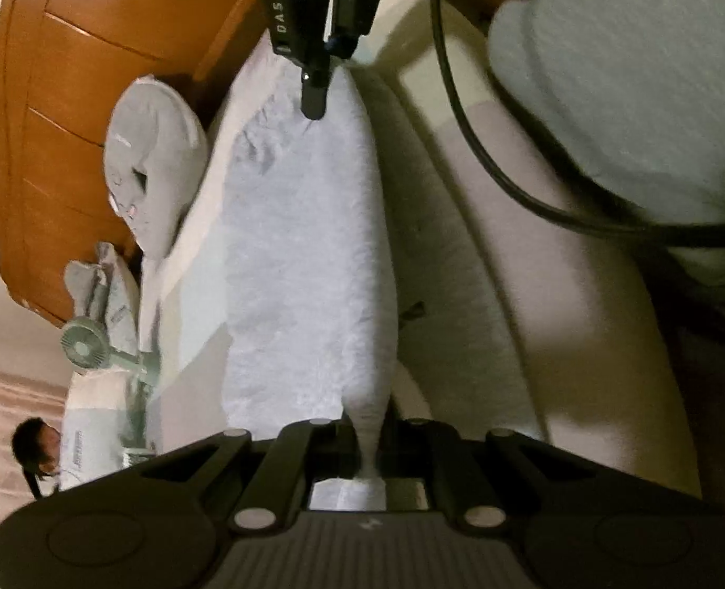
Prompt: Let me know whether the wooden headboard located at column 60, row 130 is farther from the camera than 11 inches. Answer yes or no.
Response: Yes.

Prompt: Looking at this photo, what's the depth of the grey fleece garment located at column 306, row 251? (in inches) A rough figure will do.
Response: Around 10 inches.

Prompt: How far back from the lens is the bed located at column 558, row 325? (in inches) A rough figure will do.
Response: Around 5 inches.

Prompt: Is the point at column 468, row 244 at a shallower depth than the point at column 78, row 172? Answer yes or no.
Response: Yes.

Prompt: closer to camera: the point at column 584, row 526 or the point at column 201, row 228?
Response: The point at column 584, row 526.

